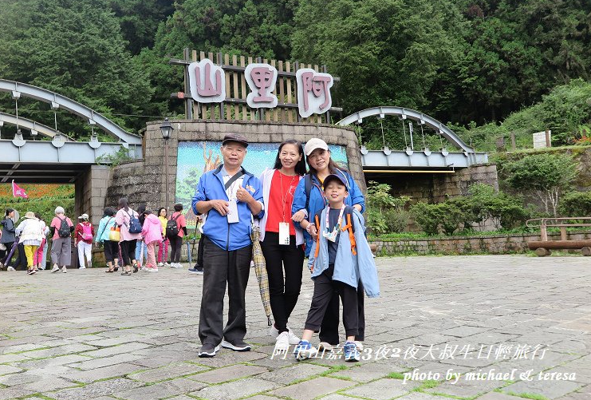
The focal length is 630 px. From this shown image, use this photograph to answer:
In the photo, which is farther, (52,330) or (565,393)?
(52,330)

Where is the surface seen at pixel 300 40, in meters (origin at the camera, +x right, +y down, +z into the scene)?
(0.32, -10.81, 42.97)

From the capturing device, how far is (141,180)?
21.9 meters

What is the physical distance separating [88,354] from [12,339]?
114 centimetres

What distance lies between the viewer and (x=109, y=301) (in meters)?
8.26

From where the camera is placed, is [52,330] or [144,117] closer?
[52,330]

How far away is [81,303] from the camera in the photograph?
803cm

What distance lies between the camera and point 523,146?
3491 cm

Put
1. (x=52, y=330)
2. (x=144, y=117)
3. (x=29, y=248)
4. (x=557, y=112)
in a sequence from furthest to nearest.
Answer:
1. (x=144, y=117)
2. (x=557, y=112)
3. (x=29, y=248)
4. (x=52, y=330)

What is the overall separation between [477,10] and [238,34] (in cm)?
1754

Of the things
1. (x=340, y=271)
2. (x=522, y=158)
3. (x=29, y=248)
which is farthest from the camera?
(x=522, y=158)

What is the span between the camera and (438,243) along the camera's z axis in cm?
2046

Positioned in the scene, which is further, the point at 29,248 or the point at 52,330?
the point at 29,248

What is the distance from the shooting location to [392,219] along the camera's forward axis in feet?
80.9

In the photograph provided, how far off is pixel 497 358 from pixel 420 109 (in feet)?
142

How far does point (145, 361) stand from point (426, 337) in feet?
7.34

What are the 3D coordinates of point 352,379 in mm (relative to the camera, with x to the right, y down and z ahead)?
(348, 1087, 3847)

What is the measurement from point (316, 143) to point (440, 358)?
1.87 metres

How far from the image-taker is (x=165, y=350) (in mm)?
4920

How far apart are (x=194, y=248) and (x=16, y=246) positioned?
465 cm

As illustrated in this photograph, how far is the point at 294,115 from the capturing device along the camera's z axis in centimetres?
2462

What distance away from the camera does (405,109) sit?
3202 cm

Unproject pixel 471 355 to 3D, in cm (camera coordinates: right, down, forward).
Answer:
(122, 108, 441)
